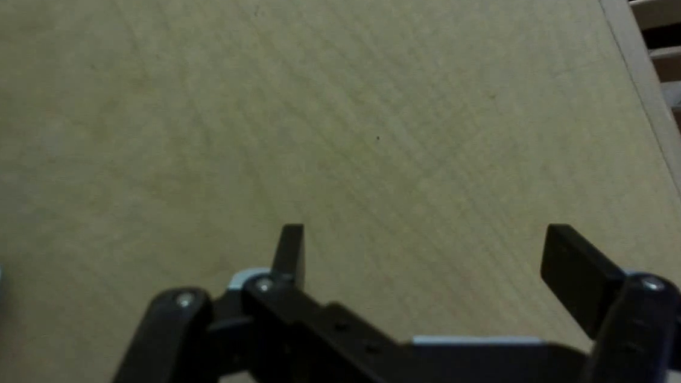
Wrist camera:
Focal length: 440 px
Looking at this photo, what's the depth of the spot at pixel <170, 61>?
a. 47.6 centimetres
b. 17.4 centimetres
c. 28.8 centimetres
b. 17.4 centimetres

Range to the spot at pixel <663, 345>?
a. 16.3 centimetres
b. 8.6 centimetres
b. 8.6 centimetres

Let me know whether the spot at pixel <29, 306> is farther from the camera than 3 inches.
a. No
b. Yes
b. Yes

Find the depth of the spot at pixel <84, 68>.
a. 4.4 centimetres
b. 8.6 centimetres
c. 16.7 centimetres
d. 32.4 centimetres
c. 16.7 centimetres

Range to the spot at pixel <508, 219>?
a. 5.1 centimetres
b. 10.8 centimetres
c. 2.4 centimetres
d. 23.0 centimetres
d. 23.0 centimetres

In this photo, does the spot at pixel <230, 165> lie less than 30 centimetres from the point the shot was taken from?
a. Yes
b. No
a. Yes

